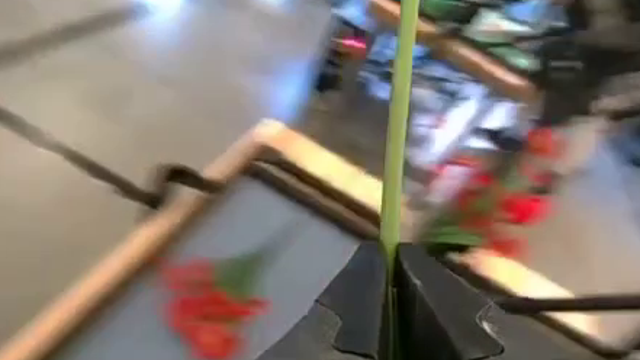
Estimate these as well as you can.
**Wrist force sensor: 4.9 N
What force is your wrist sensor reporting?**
The wrist sensor is reporting 4.9 N.

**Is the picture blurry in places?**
Yes, it is

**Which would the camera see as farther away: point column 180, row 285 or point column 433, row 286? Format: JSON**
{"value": "point column 180, row 285"}

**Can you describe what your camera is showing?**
Dark gripper fingers hold a thin green stem above a wood-edged surface with blurry red flowers on it and a cluttered area behind.

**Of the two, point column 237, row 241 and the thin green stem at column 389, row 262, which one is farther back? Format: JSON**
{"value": "point column 237, row 241"}

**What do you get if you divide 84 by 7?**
12

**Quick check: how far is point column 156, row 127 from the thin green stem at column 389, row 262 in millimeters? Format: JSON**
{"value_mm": 2194}

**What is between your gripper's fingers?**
A thin green stem

